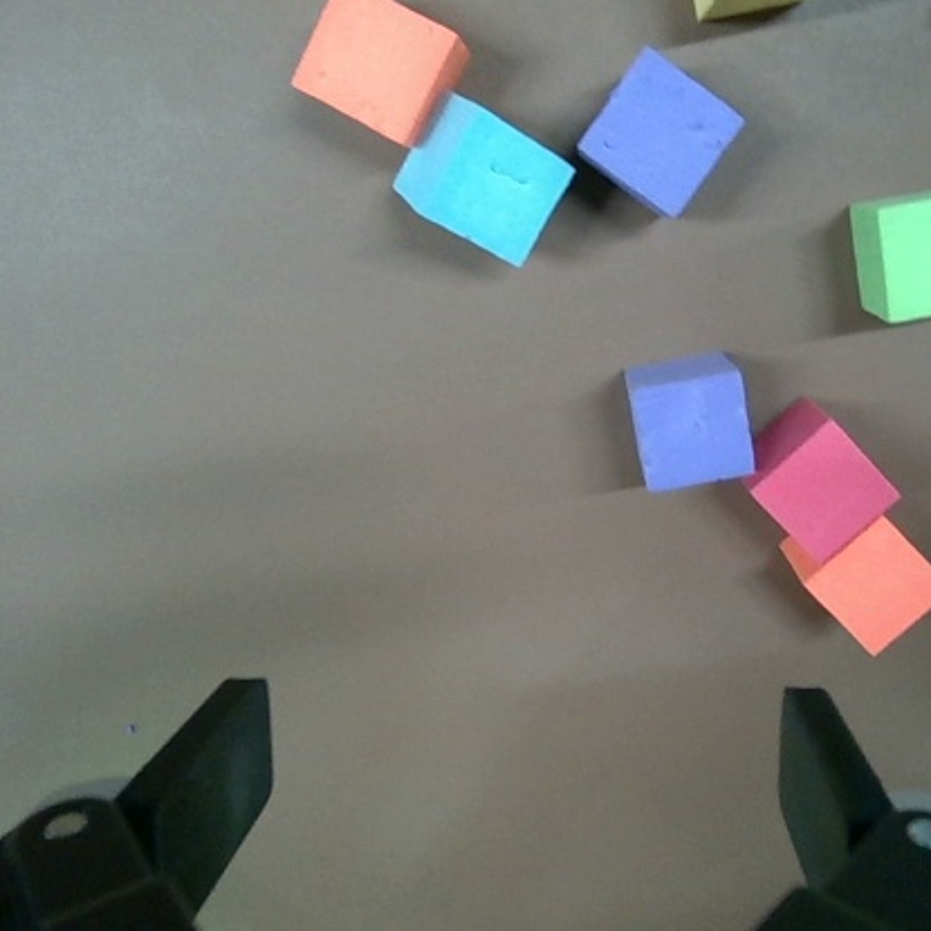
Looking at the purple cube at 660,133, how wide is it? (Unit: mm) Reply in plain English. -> For the purple cube at 660,133, the width is 60 mm.
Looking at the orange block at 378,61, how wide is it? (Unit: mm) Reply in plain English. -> For the orange block at 378,61, the width is 68 mm.
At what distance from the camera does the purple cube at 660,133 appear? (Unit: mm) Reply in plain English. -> The purple cube at 660,133 lies at roughly 426 mm from the camera.
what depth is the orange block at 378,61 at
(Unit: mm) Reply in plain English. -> The depth at the orange block at 378,61 is 420 mm.
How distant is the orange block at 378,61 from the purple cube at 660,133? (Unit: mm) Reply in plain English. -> The Euclidean distance from the purple cube at 660,133 to the orange block at 378,61 measures 141 mm.
